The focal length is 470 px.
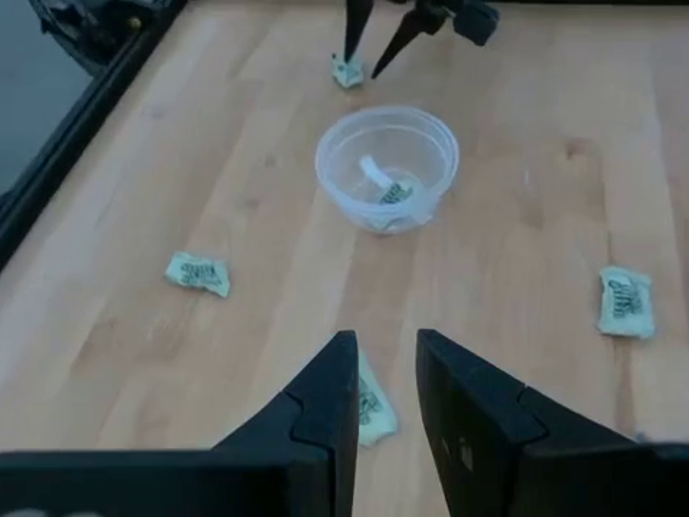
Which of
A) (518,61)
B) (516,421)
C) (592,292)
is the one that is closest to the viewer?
(516,421)

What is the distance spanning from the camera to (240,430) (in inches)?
2.47

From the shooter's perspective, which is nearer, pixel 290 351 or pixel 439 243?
pixel 290 351

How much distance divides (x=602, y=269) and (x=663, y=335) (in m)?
0.058

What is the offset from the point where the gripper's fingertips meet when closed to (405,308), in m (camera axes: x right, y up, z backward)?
(0.035, -0.016, -0.228)

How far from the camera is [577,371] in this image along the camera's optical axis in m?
0.300

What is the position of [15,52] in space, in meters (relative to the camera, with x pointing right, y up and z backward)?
(-1.632, 1.020, -2.270)

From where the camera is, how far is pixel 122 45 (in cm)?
55.6

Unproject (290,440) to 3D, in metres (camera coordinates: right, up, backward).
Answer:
(-0.007, -0.023, -0.059)

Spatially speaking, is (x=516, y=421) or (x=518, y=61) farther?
(x=518, y=61)

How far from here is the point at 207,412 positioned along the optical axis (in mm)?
311

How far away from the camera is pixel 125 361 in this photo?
339mm

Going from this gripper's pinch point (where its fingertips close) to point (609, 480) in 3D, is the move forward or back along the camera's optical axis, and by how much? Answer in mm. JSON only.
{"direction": "back", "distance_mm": 68}

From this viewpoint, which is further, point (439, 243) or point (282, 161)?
point (282, 161)

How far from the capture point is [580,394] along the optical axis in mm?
292

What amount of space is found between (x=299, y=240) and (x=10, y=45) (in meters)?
2.744

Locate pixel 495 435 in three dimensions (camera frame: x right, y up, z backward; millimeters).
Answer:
(21, -24, -63)

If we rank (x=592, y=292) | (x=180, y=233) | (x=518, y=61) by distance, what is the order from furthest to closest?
(x=518, y=61) → (x=180, y=233) → (x=592, y=292)

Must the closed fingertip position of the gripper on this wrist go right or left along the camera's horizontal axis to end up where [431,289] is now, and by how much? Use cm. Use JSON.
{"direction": "right", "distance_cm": 5.5}

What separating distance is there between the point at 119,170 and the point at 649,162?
47.5 centimetres

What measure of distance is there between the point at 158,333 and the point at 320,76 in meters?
0.308

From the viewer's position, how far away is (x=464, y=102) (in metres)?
0.445

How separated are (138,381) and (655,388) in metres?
0.344

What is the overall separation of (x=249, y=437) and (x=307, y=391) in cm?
1.6

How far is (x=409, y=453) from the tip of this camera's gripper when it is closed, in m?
0.203

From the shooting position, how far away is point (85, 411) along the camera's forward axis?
32.0cm

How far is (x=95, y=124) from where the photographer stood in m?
0.484
